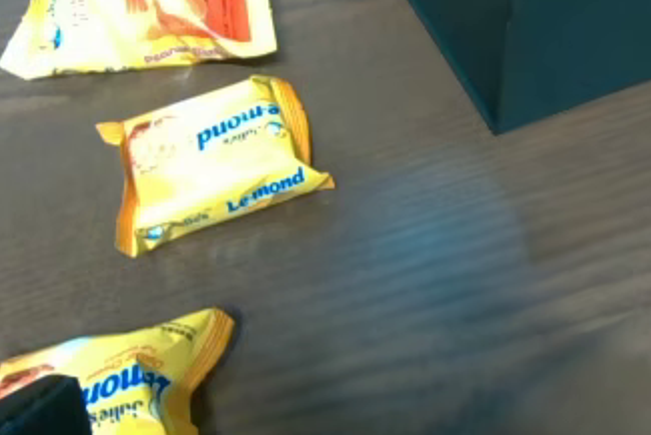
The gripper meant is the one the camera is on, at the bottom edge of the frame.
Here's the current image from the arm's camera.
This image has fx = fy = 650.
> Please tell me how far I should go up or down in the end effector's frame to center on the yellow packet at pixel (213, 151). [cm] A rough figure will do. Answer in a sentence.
In the tool frame, the vertical correction needed to align with the yellow packet at pixel (213, 151) is 2 cm down.
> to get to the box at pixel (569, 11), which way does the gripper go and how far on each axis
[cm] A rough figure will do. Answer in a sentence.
You'd move 6 cm right, 3 cm up and 15 cm forward.
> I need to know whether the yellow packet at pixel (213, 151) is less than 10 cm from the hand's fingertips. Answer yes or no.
No
